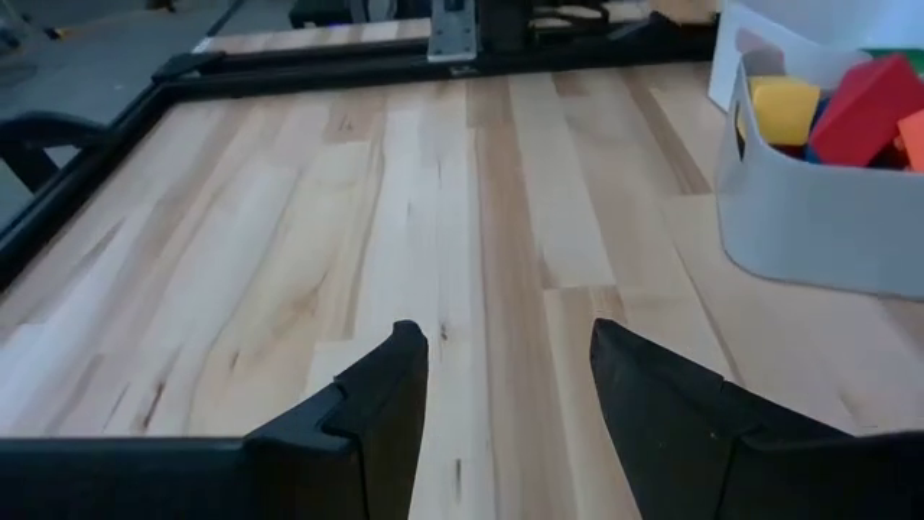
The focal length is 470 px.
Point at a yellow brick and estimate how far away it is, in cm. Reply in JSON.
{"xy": [784, 96], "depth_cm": 26.4}
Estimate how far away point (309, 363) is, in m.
0.255
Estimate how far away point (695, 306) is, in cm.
26.2
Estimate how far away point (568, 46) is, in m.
0.474
